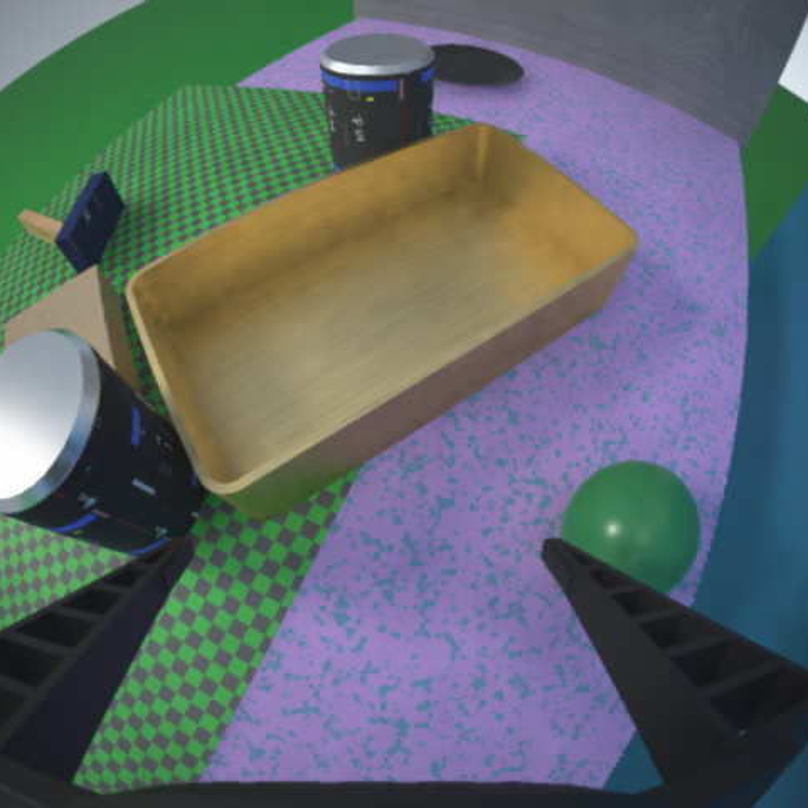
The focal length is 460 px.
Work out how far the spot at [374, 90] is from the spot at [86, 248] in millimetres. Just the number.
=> 238
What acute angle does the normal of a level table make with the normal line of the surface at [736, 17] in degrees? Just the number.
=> 90
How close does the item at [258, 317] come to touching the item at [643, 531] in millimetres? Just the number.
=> 73
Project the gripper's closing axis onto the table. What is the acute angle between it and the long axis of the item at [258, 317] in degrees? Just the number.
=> 33
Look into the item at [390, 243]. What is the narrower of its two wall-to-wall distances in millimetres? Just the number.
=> 136
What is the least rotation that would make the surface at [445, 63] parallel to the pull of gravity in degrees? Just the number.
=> 89
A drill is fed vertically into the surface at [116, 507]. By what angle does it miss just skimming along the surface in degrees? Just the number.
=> 0
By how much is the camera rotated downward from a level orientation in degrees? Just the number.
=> 65
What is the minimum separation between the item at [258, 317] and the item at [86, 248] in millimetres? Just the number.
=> 108
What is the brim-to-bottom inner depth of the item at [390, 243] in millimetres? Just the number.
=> 52
